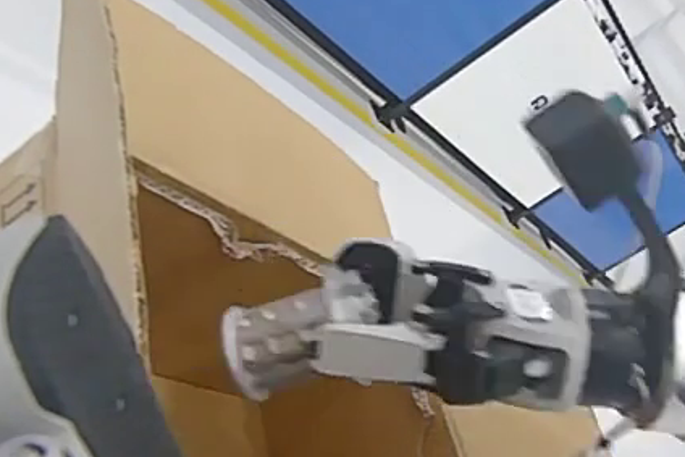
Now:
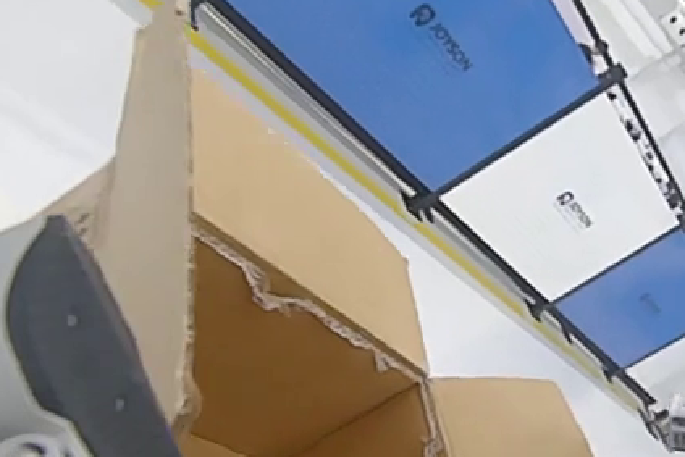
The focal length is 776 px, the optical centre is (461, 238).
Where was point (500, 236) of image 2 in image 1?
[474, 143]
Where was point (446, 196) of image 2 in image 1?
[418, 104]
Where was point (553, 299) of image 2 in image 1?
[531, 205]
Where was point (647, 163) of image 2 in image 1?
[622, 64]
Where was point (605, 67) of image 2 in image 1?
out of view
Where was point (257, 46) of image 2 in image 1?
out of view
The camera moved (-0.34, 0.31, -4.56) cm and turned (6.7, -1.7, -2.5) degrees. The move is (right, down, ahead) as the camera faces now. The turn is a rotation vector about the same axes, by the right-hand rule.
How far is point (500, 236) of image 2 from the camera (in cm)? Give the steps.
Match in image 1: (474, 143)
Lens distortion: small
Corrected for the turn = (474, 143) rotated by (-6.7, 1.7, 2.5) degrees = (499, 235)
Disparity in x = 499 - 500 = -1 px, too small to triangulate
Depth ≈ 418.5 cm
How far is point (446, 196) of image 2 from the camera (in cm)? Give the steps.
Match in image 1: (418, 104)
Lens distortion: small
Corrected for the turn = (418, 104) rotated by (-6.7, 1.7, 2.5) degrees = (445, 195)
Disparity in x = 445 - 446 = -1 px, too small to triangulate
Depth ≈ 381.0 cm
